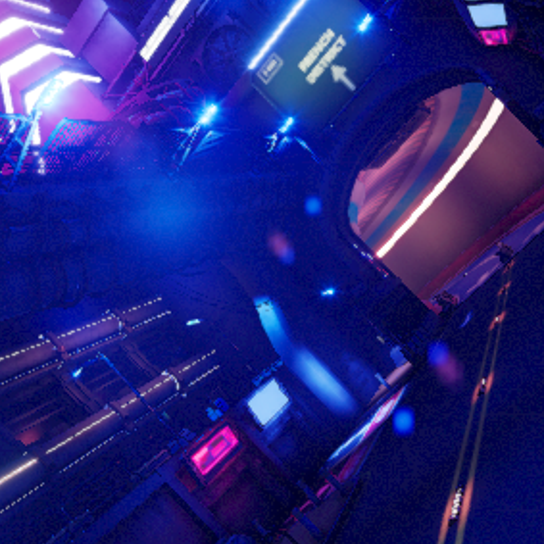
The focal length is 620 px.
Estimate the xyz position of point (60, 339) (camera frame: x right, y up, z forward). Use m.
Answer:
(-10.15, -3.41, 31.90)

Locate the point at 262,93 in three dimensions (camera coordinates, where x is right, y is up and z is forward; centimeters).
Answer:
(-29, 1022, 3629)

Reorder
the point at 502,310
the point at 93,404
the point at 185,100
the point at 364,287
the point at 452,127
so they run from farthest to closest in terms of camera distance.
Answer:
the point at 452,127
the point at 364,287
the point at 185,100
the point at 93,404
the point at 502,310

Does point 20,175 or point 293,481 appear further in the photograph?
point 293,481

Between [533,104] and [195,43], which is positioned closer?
[533,104]

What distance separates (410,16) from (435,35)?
10.7ft

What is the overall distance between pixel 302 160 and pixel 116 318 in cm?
1375

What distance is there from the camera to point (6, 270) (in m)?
18.0

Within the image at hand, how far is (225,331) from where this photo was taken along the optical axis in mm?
39050

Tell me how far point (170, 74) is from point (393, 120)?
14885mm

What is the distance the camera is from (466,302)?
36711 millimetres

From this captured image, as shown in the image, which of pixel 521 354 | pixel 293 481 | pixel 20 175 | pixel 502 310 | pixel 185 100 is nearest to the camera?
pixel 521 354

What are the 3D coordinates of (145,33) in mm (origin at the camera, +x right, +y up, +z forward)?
(-7514, 14687, 40248)

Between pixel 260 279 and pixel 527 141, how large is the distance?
80.6 feet

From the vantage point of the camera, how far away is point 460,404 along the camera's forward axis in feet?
54.8

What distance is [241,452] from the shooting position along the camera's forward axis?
2564cm

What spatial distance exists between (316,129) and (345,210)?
24.0 ft

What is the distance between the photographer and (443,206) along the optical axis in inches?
2566

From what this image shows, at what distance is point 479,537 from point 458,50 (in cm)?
2903

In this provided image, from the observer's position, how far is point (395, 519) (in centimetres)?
1298

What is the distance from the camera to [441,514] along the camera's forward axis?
11.0 m

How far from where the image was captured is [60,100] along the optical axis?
41.9 m

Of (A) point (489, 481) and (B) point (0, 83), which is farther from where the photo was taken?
(B) point (0, 83)
